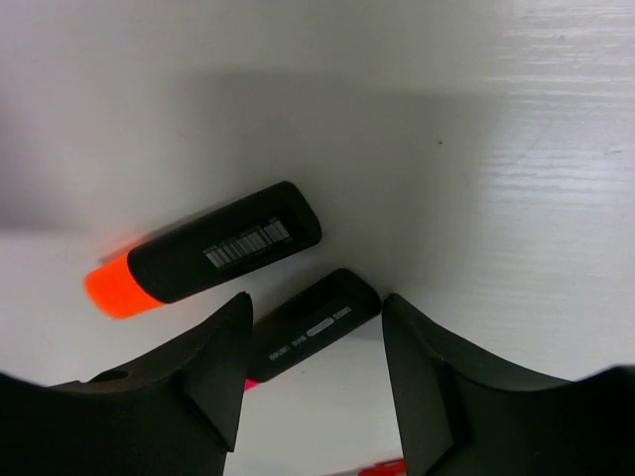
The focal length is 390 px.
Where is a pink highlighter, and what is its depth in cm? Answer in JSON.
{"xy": [331, 307], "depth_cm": 13.9}
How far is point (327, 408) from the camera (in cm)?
20.8
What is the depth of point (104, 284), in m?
0.155
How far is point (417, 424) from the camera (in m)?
0.097
